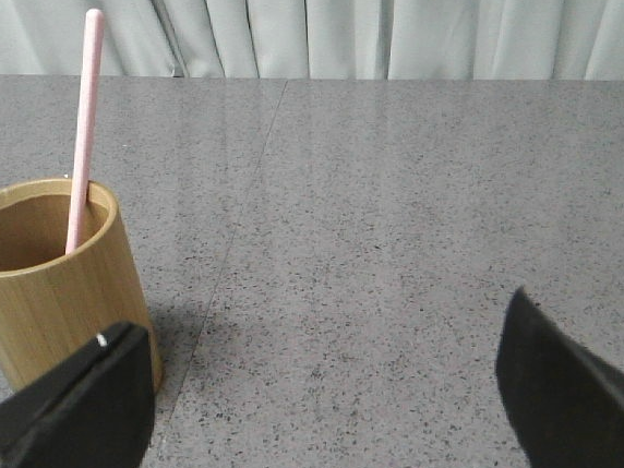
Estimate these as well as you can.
Input: Which side border of the image, right or left, has more space between it and the pale pink chopstick at (94,16)?
Output: right
Input: Answer false or true: in the wrist camera view, the gripper is to the left of the bamboo cylinder at (38,300).
Output: false
Input: If the bamboo cylinder at (38,300) is the target, which direction of camera turn would correct the aim, left or right?
Output: left
Input: Say the pale pink chopstick at (94,16) is blown rightward. Does it drift toward the edge or the middle of the image?
Output: the middle
